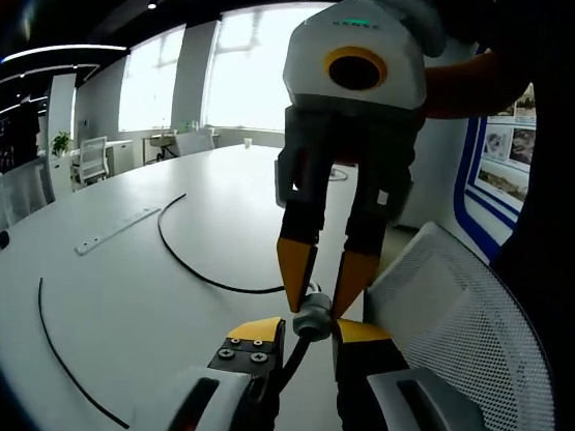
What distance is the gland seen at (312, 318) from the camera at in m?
About 0.11 metres
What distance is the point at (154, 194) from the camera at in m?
About 0.68 metres
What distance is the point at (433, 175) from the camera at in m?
About 1.99 metres
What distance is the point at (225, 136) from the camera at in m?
About 2.70 metres
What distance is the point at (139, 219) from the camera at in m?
About 0.50 metres
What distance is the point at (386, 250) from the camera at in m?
About 1.96 metres
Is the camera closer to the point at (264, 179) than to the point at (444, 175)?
Yes
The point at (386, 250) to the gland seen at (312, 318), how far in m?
About 2.10 metres
